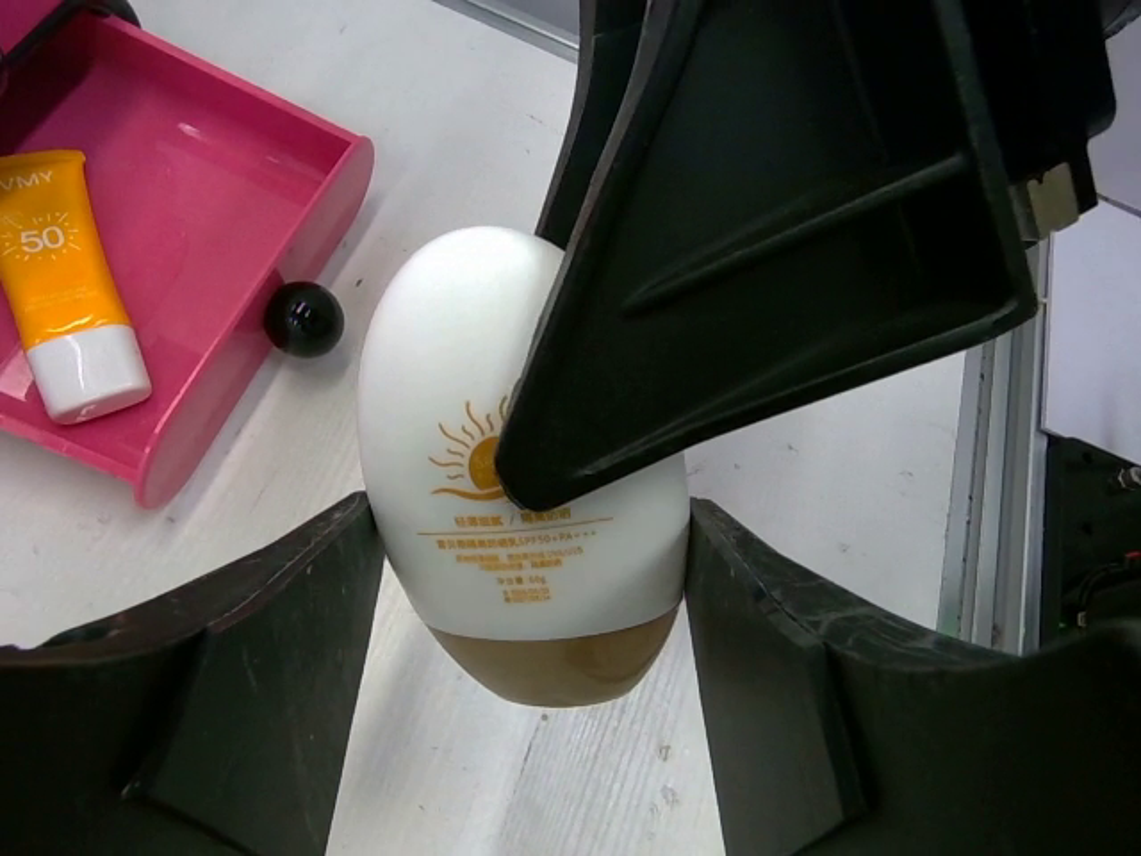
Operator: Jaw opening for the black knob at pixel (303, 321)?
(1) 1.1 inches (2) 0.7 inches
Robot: (1) 1.1 inches
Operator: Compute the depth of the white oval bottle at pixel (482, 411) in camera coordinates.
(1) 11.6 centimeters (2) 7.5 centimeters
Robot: (1) 11.6 centimeters
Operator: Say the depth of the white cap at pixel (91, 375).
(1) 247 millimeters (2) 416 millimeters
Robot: (1) 247 millimeters
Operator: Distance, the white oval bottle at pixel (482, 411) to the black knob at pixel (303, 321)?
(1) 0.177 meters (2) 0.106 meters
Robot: (1) 0.177 meters
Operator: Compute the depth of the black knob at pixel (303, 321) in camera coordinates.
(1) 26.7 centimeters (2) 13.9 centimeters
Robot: (1) 26.7 centimeters
